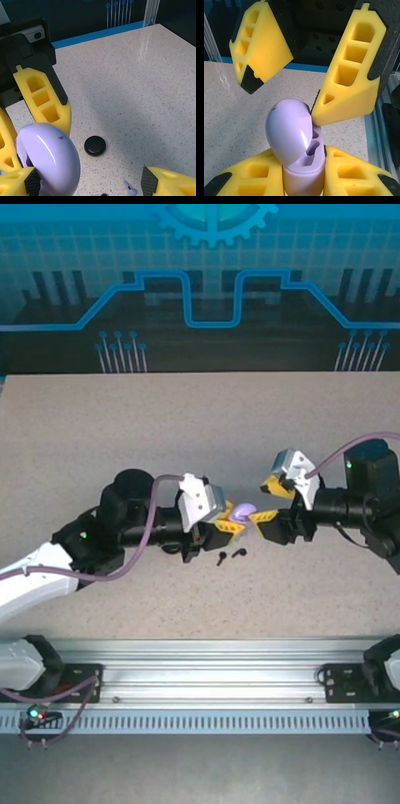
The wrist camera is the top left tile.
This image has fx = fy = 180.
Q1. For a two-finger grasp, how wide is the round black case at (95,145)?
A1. 1.9 in.

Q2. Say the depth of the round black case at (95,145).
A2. 15.4 in.

